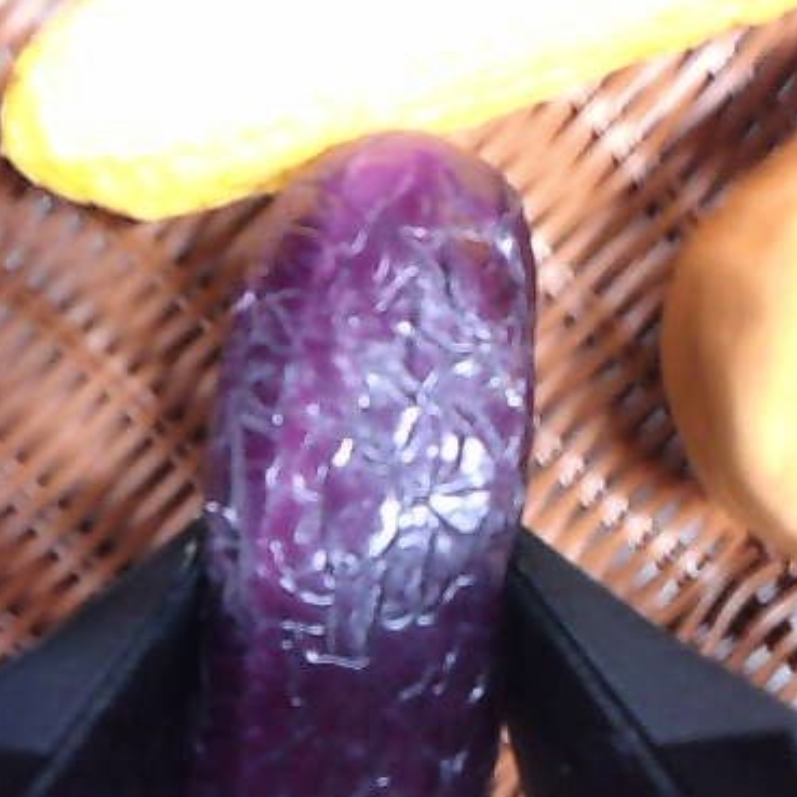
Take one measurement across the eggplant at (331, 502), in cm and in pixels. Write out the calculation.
Actual span ~ 3.2 cm
Opposite edges: (205, 492), (520, 517)
Span in pixels = sqrt((520 - 205)**2 + (517 - 492)**2) = 316 px
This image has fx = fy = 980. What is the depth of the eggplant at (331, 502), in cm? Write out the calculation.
Distance from the camera = focal length * actual span / span in pixels = 980 * 3.2 / 316 = 9.9 cm
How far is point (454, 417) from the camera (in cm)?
9.7
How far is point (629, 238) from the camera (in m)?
0.161
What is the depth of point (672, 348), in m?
0.141
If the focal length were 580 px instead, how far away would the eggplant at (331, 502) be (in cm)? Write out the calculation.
Distance from the camera = focal length * actual span / span in pixels = 580 * 3.2 / 316 = 5.9 cm
